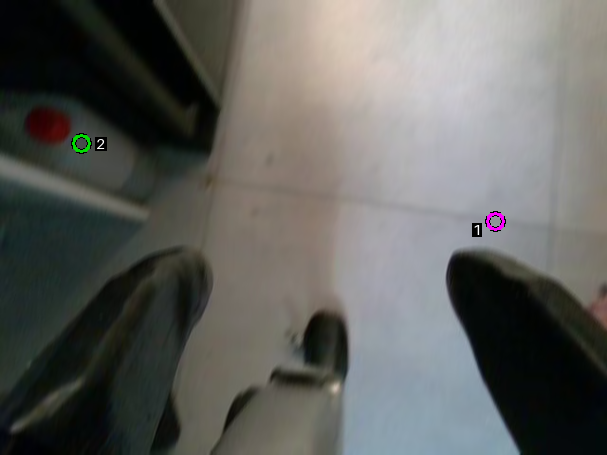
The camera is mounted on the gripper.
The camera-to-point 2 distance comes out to fifty centimetres.
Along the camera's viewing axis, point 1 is sixty-three centimetres out.
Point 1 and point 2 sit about sixty-three centimetres from each other.
